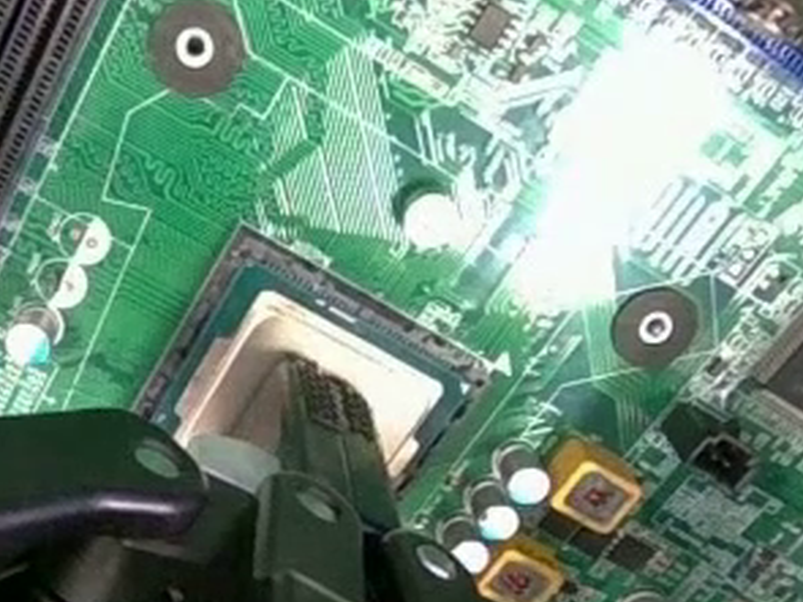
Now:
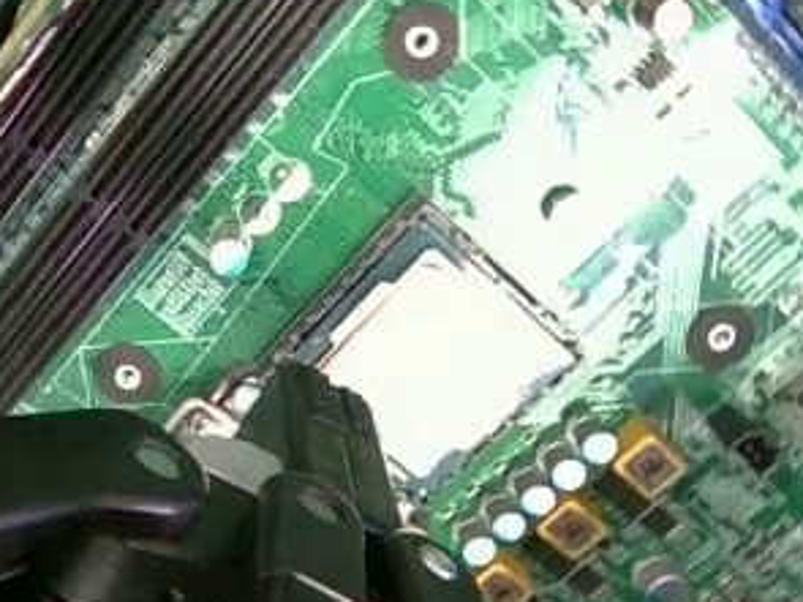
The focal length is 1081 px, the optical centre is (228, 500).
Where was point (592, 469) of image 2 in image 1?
[525, 511]
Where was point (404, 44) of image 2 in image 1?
[175, 55]
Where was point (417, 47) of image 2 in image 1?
[192, 55]
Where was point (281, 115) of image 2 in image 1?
[55, 167]
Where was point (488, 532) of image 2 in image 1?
hidden
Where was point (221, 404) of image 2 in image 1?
hidden
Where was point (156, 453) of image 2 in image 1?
on the gripper
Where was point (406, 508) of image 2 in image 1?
hidden
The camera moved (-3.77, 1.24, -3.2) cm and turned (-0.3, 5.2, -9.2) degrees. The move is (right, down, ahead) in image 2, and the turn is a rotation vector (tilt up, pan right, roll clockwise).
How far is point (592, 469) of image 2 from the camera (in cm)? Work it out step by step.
In image 1: (525, 511)
Lens distortion: small
With the camera's turn undone = (525, 511) rotated by (0.3, -5.2, 9.2) degrees = (417, 544)
Parallax in x = 417 - 592 = -175 px
Pixels from centre = 417 - 228 = 189 px
Depth = (focal length · move right - pixels from centre · move ahead) / parallax = (1081 · (-3.77) - 189 · (-3.2)) / (-175) = (-4075.37 - (-604.8)) / (-175) = -3470.57 / (-175) = 19.8 cm
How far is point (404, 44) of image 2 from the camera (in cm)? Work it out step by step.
In image 1: (175, 55)
Lens distortion: small
With the camera's turn undone = (175, 55) rotated by (0.3, -5.2, 9.2) degrees = (149, 35)
Parallax in x = 149 - 404 = -255 px
Pixels from centre = 149 - 228 = -79 px
Depth = (focal length · move right - pixels from centre · move ahead) / parallax = (1081 · (-3.77) - (-79) · (-3.2)) / (-255) = (-4075.37 - 252.8) / (-255) = -4328.17 / (-255) = 17.0 cm
